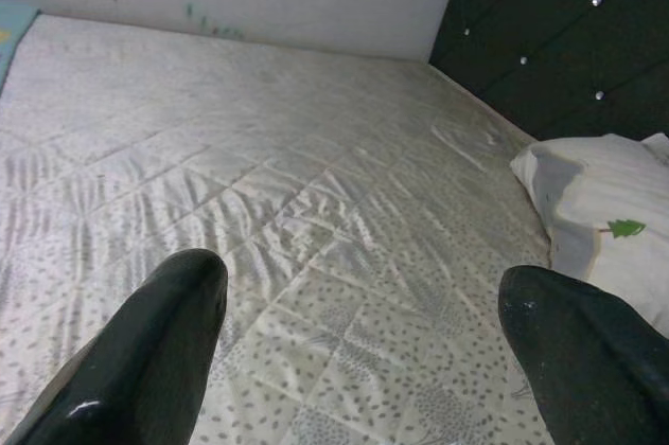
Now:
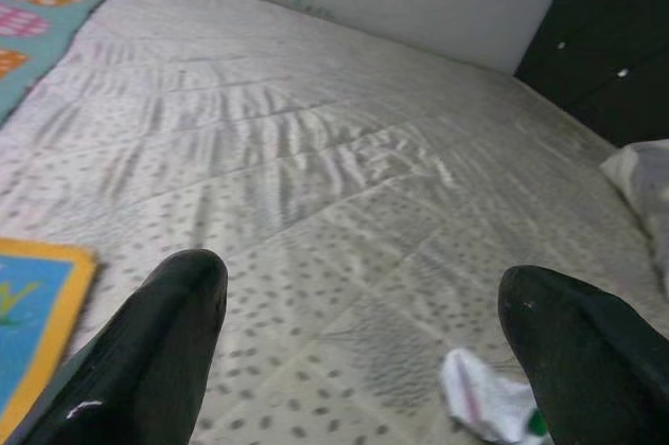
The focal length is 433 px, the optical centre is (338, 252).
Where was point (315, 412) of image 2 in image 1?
out of view
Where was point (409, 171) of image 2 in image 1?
[331, 238]
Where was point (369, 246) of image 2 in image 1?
[300, 351]
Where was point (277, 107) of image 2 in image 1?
[199, 196]
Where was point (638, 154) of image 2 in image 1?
[537, 158]
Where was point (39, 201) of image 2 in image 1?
[1, 400]
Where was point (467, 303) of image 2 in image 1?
[387, 389]
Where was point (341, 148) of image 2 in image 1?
[266, 230]
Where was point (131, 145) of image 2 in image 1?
[70, 300]
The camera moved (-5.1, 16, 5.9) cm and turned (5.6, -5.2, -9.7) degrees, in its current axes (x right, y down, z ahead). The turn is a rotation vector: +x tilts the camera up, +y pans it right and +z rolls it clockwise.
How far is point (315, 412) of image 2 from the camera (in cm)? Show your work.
Match in image 1: out of view, so can't triangulate
Estimated depth ≈ 26.5 cm
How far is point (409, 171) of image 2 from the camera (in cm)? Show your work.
Match in image 1: (331, 238)
Lens distortion: small
With the camera's turn undone = (331, 238) rotated by (-5.6, 5.2, 9.7) degrees = (369, 283)
Disparity in y = 283 - 171 = 112 px
Pixels from centre = 283 - 252 = 31 px
Depth = (focal length * move down - pixels from centre * move ahead) / disparity = (433 * 16 - 31 * 5.9) / 112 = (6928 - 182.9) / 112 = 6745.1 / 112 = 60.2 cm
